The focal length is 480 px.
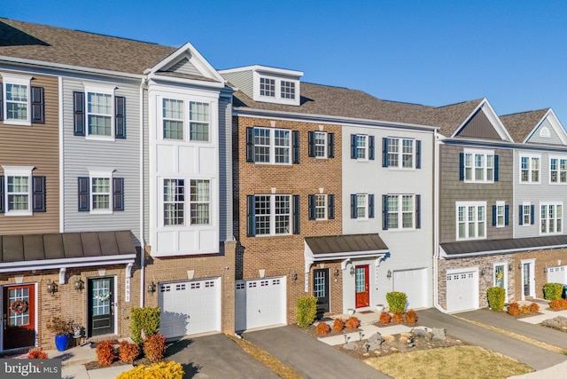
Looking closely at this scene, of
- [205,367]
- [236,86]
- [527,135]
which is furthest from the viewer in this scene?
[527,135]

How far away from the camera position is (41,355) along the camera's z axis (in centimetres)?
1580

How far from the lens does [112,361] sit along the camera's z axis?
16.5 m

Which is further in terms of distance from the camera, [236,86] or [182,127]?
[236,86]

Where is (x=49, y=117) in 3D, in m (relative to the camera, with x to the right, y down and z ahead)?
(-8.49, -2.60, 17.56)

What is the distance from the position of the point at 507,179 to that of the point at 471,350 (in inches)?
531

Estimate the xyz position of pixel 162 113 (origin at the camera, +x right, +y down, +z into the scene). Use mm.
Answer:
(-4766, -3003, 19094)

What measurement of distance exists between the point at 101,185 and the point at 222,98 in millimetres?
6188

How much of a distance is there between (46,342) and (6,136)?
742 centimetres

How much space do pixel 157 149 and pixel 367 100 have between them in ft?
47.6

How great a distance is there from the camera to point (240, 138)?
21797 mm

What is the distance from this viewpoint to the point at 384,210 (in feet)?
84.6

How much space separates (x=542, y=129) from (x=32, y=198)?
29647 millimetres

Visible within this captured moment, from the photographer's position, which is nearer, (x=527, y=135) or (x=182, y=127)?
(x=182, y=127)

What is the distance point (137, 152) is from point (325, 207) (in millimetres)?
9614

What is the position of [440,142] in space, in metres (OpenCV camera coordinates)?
(8.81, -2.63, 27.16)

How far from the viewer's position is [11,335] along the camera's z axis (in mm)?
17031

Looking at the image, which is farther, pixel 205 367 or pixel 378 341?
pixel 378 341

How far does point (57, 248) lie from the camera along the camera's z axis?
17.2 meters

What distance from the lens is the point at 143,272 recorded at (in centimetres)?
1898

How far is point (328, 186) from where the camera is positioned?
24.1 m

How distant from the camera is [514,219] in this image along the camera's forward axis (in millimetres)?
30109

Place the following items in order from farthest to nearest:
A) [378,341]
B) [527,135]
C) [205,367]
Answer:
[527,135] → [378,341] → [205,367]
